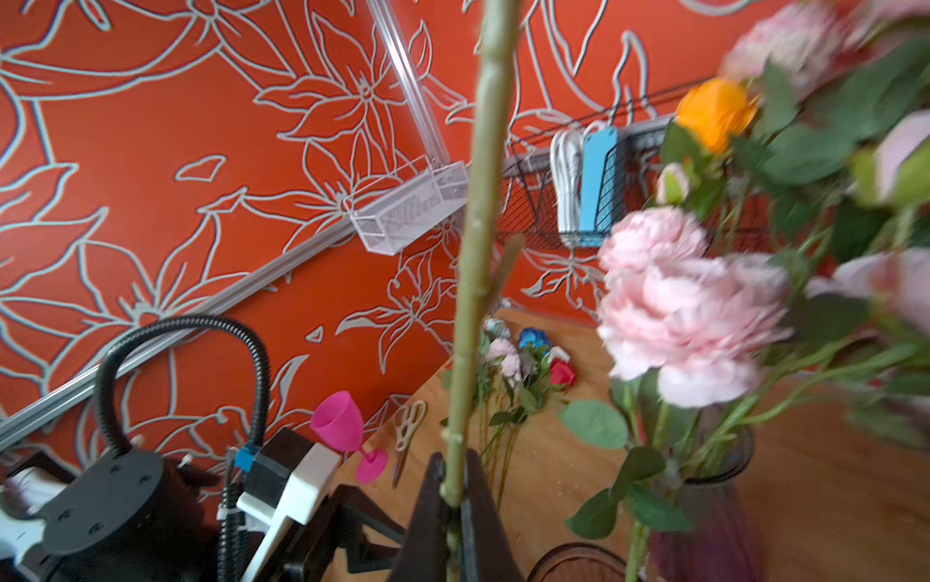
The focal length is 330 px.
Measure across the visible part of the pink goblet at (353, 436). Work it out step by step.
Real size ≈ 18.8 cm
Edge pixels: (323, 402), (383, 470)
Apparent size = √((383 - 323)² + (470 - 402)²) = 91 px
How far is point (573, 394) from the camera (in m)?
0.646
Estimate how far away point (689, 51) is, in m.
0.403
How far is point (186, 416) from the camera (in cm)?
60.0
